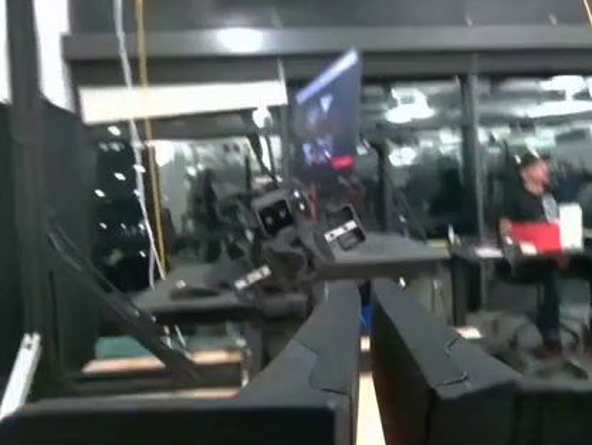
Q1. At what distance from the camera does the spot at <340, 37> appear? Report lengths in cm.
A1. 307.9

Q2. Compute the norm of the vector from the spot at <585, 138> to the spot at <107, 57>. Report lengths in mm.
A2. 3441

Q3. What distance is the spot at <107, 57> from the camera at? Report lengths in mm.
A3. 3115

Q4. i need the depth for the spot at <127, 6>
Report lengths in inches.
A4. 120.3

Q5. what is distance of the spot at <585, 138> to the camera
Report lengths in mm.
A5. 3265

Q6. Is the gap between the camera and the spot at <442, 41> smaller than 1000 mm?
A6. No

